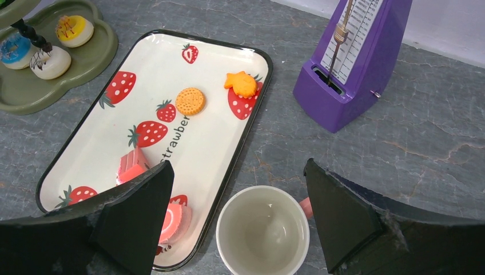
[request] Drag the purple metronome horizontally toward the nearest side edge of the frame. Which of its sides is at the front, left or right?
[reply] Right.
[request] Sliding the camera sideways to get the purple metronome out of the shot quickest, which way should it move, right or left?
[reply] Left.
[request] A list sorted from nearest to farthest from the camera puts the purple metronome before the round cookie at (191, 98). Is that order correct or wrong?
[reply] Correct.
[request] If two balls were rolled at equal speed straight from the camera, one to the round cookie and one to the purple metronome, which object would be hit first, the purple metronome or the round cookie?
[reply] The purple metronome.
